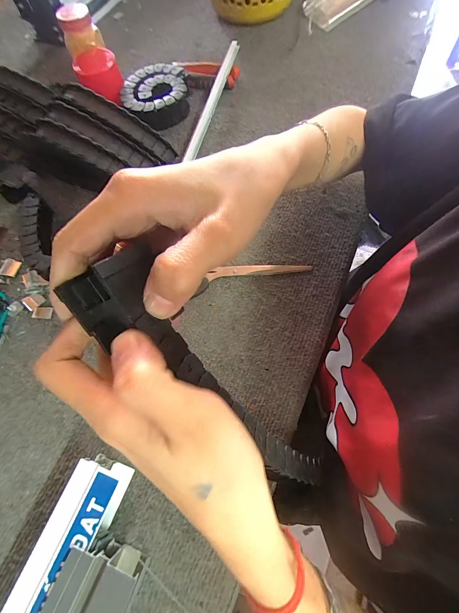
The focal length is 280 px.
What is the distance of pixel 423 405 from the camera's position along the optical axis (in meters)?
0.147

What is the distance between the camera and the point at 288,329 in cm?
29.8

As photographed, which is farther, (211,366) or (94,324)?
(211,366)

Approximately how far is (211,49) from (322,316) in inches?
20.70

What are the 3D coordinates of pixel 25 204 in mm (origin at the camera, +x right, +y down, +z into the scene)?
(-249, -123, 351)

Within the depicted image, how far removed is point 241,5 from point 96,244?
58.8 centimetres

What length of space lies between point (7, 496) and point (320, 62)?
0.745 meters

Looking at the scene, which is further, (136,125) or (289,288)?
(136,125)

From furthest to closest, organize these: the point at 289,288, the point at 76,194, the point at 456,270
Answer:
the point at 76,194
the point at 289,288
the point at 456,270

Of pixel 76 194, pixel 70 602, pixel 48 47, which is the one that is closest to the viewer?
pixel 70 602

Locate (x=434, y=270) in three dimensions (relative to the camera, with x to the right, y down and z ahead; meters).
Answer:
(0.132, -0.022, 0.176)

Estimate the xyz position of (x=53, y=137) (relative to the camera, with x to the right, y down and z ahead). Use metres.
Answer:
(-0.202, -0.193, 0.333)

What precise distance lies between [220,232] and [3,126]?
393mm

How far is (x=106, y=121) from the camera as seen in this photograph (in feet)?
1.162

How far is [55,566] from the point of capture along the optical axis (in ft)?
0.666

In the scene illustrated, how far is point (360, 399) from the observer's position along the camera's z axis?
0.188m

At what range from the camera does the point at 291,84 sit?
453mm

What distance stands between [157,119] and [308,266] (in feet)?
1.018

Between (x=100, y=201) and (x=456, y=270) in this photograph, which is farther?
(x=456, y=270)

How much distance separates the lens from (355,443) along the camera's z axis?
0.177 meters

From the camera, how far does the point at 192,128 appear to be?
427mm

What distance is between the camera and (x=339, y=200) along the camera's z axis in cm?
35.7

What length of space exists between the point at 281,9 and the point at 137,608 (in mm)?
868
